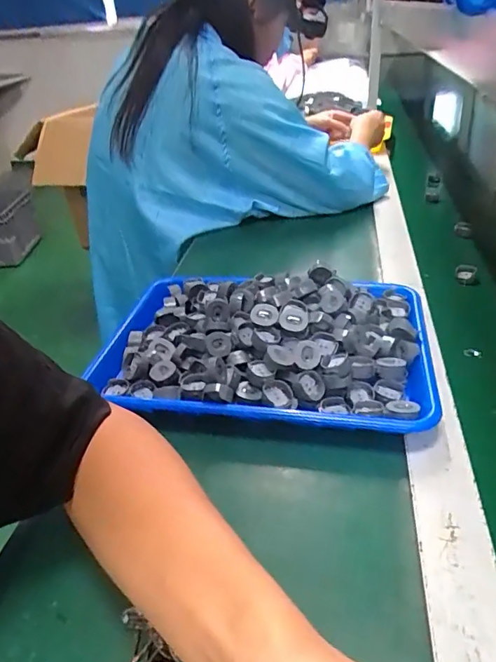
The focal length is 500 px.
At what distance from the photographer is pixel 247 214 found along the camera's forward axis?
3.007 ft

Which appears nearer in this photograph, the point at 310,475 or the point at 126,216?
the point at 310,475

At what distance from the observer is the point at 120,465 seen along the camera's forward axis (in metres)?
0.315

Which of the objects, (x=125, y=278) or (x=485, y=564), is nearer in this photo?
(x=485, y=564)

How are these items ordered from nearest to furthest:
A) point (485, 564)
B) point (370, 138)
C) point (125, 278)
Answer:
point (485, 564) → point (125, 278) → point (370, 138)

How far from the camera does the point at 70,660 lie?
0.990 ft

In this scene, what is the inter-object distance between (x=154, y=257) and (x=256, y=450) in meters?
0.565

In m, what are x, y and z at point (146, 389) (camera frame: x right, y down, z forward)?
(-0.100, 0.058, 0.498)

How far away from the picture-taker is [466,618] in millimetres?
307

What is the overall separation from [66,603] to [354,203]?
772mm

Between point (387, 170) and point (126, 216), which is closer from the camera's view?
point (126, 216)

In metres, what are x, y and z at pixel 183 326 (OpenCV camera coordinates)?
(-0.074, -0.005, 0.579)

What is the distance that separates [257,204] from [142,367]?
495 mm

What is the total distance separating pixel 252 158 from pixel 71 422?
66.4 cm

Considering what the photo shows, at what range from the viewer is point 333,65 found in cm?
231.3

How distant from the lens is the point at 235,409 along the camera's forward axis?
44.6 cm

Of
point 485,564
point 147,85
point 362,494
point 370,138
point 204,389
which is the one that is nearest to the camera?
point 485,564

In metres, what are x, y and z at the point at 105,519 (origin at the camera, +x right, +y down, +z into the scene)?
(-0.085, 0.113, 0.302)

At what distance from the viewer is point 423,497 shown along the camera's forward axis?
1.260 ft

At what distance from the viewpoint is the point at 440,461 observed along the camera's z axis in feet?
1.359

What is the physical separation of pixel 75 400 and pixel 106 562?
9.9 centimetres

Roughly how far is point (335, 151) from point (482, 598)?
0.768 m

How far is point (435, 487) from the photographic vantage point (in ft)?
1.288
